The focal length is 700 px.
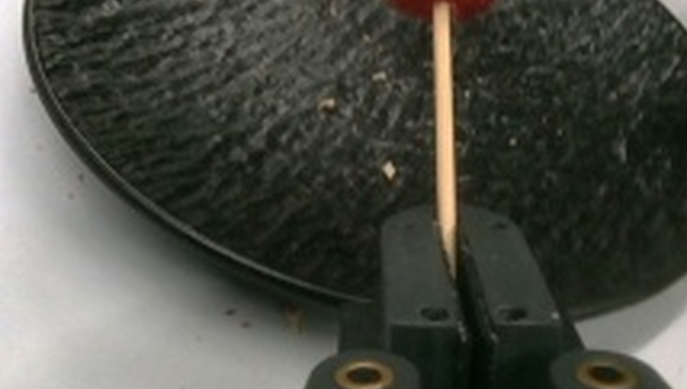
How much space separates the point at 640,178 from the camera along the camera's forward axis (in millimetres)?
193

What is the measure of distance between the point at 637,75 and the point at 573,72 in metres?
0.021

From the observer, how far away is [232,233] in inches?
5.72

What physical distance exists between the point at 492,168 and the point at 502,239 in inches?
3.96

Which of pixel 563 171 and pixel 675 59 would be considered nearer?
pixel 563 171

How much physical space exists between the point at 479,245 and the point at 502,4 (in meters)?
0.178

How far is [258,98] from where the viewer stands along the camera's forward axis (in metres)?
0.192

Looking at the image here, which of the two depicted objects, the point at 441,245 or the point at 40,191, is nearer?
the point at 441,245

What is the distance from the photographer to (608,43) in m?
0.238

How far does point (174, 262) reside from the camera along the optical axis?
0.539 feet

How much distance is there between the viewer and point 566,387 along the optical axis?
2.66 inches

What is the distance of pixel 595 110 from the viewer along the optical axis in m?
0.216

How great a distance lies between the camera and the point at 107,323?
151 mm

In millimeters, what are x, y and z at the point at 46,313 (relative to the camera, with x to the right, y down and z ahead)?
(-63, 25, 149)

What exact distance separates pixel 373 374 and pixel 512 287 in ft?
0.069

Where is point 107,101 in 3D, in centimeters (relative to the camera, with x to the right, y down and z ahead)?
(-5.5, -2.2, 16.8)

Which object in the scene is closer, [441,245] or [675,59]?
[441,245]
